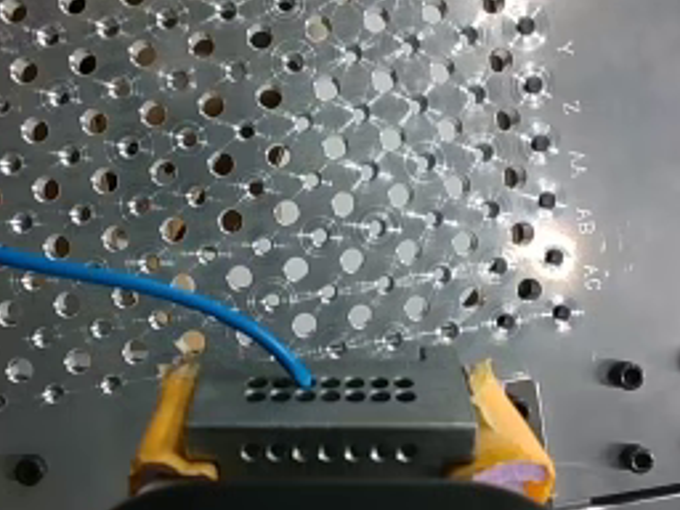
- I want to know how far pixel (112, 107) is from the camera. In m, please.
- Approximately 0.27 m.
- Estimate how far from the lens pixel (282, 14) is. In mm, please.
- Roughly 274 mm.
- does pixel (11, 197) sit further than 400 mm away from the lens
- no
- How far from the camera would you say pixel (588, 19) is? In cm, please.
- 28 cm from the camera.
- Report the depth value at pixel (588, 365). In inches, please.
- I'd estimate 11 in.
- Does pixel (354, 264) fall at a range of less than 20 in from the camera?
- yes
